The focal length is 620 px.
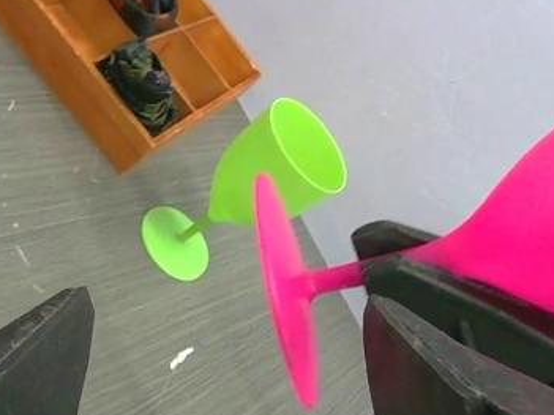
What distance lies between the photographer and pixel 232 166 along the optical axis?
47.0 centimetres

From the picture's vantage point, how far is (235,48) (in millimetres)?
731

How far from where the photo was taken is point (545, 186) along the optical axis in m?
0.17

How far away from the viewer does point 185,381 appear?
0.48 m

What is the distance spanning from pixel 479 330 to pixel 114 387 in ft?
1.03

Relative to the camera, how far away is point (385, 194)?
0.75 metres

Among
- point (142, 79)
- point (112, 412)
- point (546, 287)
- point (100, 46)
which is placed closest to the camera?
point (546, 287)

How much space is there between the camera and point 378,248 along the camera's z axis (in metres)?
0.20

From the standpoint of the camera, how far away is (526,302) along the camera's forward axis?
0.621ft

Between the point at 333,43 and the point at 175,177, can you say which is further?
the point at 333,43

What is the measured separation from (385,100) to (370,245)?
56.4 cm

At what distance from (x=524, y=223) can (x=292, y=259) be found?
6.7 centimetres

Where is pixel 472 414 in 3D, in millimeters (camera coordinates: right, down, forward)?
(26, 28, 84)

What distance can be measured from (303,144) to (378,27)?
28.6 cm

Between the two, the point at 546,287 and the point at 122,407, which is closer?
the point at 546,287

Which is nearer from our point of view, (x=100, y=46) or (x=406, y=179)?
(x=100, y=46)

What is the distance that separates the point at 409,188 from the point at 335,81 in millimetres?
158

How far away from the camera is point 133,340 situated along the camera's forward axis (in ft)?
1.53

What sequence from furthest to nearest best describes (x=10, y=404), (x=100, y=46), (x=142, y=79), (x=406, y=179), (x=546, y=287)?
(x=406, y=179), (x=100, y=46), (x=142, y=79), (x=546, y=287), (x=10, y=404)

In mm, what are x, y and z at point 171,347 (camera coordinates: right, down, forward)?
(-85, 113, 488)

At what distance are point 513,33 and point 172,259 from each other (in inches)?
16.47

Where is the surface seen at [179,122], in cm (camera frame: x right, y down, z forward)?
(-9.0, -7.8, 56.9)

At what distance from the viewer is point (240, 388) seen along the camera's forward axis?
1.720 ft
